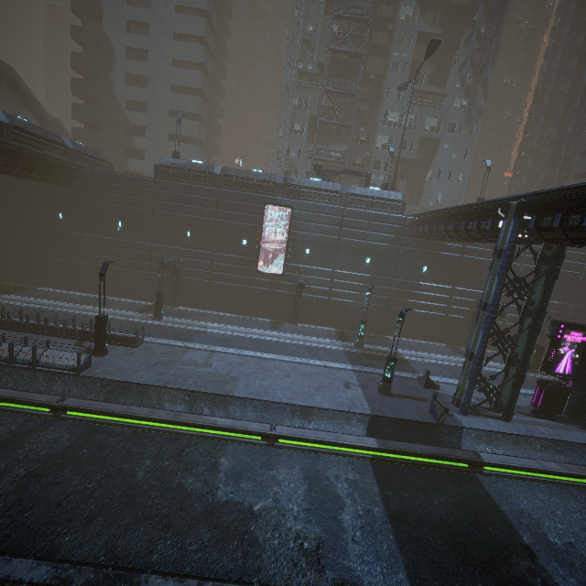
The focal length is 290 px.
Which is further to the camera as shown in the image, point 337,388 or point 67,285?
point 67,285

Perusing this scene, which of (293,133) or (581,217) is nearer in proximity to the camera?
(581,217)

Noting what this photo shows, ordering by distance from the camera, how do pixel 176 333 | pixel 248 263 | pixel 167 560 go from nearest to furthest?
pixel 167 560
pixel 176 333
pixel 248 263

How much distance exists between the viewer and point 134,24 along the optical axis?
37688 mm

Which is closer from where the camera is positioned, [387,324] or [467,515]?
[467,515]

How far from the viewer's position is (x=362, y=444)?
45.1ft

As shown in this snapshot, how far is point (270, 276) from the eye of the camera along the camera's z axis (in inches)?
1142

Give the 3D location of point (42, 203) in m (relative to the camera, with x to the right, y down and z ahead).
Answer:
(-23.96, -8.54, 28.03)

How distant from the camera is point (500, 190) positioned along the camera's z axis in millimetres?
64312

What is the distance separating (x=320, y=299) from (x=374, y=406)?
14.3 m

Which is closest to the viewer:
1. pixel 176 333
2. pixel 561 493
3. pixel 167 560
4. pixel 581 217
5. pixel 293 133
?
pixel 167 560

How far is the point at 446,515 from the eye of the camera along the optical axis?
11.5 m

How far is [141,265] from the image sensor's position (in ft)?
94.8

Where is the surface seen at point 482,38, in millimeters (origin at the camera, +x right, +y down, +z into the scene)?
(22667, -30460, 35125)

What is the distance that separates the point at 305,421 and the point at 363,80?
4230 centimetres

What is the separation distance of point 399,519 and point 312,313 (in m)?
20.1

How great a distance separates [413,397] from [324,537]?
1052cm

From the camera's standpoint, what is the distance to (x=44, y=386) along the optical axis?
49.4 feet

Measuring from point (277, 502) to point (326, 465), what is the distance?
9.73 ft

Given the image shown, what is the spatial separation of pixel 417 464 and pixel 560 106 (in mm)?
55681

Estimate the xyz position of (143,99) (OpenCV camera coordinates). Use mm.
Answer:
(-19927, -25777, 39000)

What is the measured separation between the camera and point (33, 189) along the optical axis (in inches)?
1086

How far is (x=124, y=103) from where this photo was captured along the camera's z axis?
1539 inches
